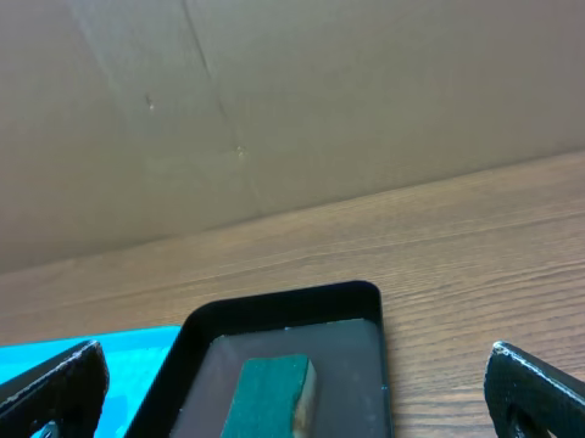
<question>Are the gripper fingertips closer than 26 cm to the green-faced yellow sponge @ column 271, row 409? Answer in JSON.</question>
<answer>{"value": true}</answer>
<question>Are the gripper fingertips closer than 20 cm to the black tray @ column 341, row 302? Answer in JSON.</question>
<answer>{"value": false}</answer>
